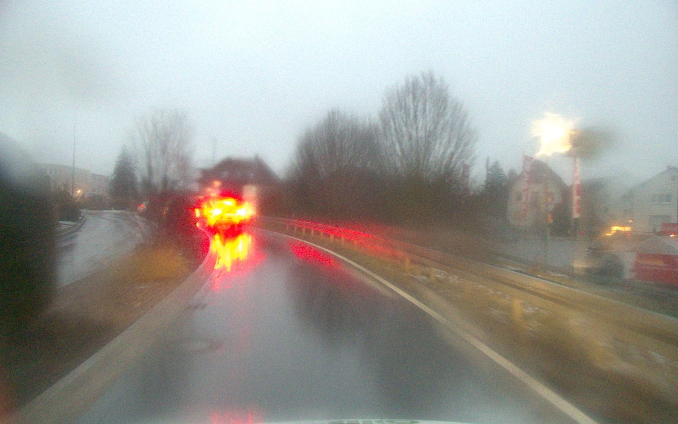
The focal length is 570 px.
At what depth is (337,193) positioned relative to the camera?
35.4 m

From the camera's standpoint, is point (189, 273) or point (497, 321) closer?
point (497, 321)

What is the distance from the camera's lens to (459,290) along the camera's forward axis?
10.9 m

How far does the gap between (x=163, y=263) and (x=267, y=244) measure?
3219 centimetres

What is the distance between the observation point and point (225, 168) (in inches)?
2400

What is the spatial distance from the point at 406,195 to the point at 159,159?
39.0 ft

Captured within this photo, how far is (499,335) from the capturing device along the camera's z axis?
717cm

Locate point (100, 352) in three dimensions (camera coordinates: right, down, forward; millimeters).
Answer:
(-2394, 1339, 5586)

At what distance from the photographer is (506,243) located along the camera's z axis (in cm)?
5844

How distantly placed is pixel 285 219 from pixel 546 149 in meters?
36.9

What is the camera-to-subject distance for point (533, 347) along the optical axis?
6.61 metres

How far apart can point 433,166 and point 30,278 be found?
62.6 feet

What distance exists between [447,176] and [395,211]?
8.47ft

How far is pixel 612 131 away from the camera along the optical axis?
6942 mm

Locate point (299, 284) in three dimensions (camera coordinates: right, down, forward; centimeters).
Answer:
(-273, 441, 3452)

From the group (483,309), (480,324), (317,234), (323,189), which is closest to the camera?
(480,324)

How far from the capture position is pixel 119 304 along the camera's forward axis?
7.73m

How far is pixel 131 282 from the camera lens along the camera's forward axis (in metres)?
10.2

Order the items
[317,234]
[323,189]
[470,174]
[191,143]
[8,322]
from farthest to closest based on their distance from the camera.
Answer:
[323,189]
[317,234]
[470,174]
[191,143]
[8,322]

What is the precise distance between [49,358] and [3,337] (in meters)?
0.57

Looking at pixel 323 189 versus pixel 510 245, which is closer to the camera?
pixel 323 189

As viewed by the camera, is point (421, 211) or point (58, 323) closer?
point (58, 323)

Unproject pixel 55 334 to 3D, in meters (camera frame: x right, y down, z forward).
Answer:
(-3.07, 1.27, 6.04)
